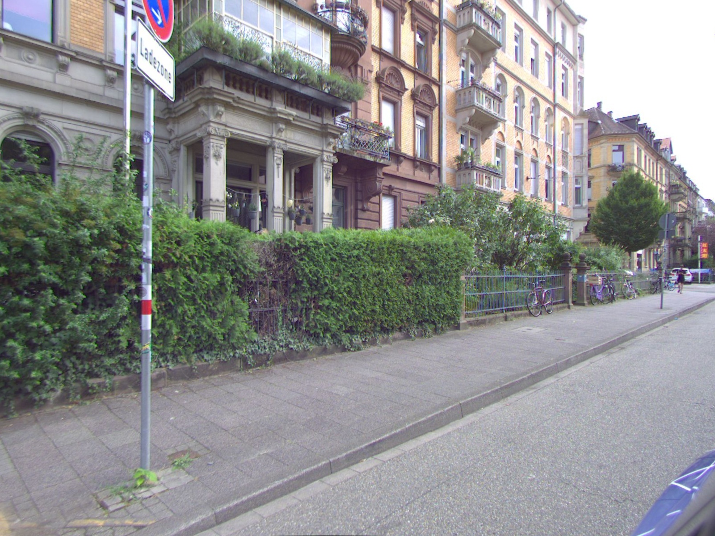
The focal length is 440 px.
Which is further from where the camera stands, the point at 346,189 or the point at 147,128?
the point at 346,189

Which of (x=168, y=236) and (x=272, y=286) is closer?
(x=168, y=236)

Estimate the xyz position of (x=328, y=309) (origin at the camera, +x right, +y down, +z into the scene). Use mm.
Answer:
(-468, 648, 7119)

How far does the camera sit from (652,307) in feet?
53.2

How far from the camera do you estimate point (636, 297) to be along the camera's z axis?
20555mm

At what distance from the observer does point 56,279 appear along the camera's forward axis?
163 inches

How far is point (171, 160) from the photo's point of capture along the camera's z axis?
1122cm

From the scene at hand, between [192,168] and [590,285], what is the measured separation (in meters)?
14.8

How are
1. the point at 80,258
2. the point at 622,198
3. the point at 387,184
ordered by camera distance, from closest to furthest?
the point at 80,258 → the point at 387,184 → the point at 622,198

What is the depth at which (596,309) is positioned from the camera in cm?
1491

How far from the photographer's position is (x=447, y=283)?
9531 millimetres

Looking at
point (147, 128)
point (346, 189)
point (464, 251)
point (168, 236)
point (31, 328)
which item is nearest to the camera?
point (147, 128)

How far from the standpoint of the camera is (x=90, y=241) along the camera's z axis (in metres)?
4.46

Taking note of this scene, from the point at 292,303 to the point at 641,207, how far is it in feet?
122

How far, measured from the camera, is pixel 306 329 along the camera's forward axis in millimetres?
6951

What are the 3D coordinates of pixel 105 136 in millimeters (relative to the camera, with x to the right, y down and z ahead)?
(-2772, -1389, 4696)

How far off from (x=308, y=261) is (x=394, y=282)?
211 centimetres

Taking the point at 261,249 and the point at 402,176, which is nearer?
the point at 261,249

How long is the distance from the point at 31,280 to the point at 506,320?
10357mm

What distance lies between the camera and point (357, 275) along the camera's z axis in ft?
24.6

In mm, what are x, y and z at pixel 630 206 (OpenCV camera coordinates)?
(20969, -4573, 35622)

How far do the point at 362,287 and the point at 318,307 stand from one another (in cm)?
90

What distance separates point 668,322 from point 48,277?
50.6 ft
